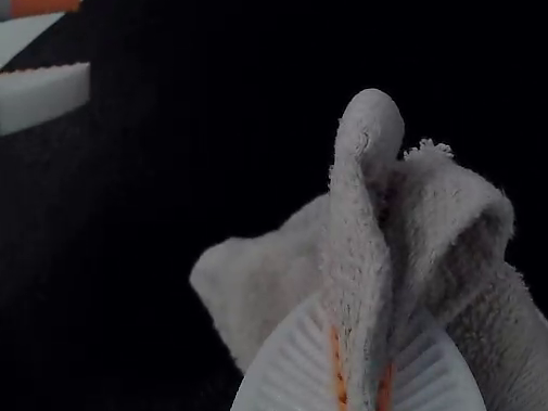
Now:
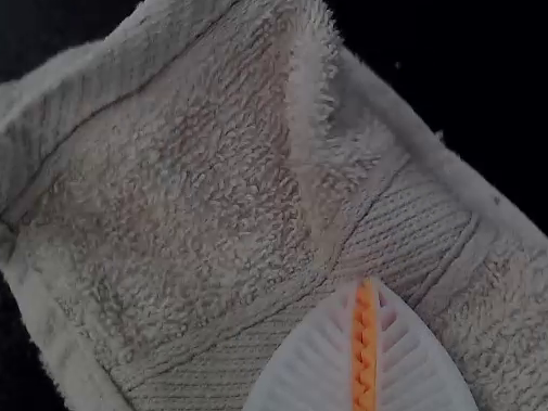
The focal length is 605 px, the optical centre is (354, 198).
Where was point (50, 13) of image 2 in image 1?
[123, 61]
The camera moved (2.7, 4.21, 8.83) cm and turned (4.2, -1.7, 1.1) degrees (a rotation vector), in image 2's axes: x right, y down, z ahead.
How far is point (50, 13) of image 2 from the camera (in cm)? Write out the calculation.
In image 1: (123, 61)
Lens distortion: too large to triangulate
Depth by eye ≈ 27.1 cm
